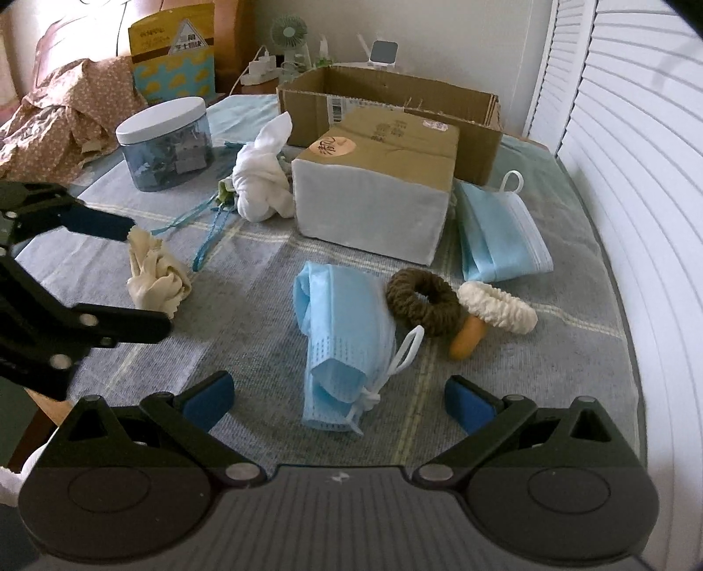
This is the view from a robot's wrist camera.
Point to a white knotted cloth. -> (262,185)
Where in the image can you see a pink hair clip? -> no pink hair clip in this image
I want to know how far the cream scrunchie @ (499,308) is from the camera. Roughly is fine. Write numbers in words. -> one hundred fifty-three millimetres
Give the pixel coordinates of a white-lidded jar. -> (165,143)
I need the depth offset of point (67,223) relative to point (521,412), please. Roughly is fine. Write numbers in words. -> seventy-three millimetres
